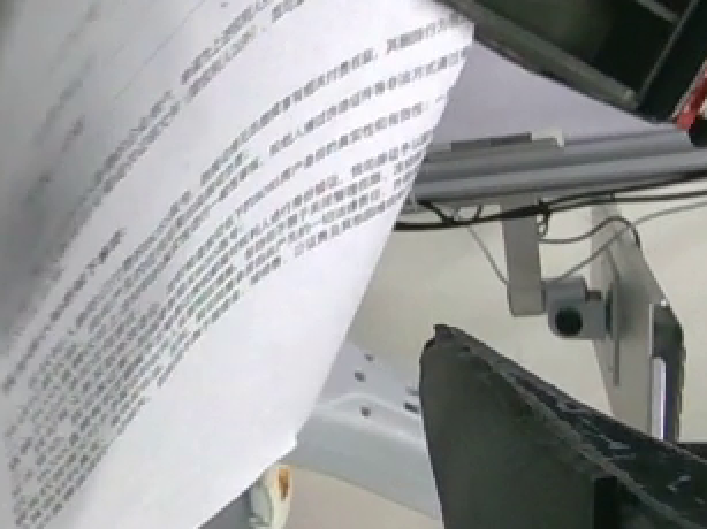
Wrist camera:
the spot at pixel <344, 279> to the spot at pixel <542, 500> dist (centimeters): 14.0
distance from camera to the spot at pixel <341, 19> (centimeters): 21.5
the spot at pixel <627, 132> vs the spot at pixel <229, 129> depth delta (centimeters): 58.6
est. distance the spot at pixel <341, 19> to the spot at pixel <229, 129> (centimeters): 3.4
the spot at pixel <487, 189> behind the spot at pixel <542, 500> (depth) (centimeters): 71.5
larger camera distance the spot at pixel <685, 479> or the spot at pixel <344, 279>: spot at pixel <344, 279>
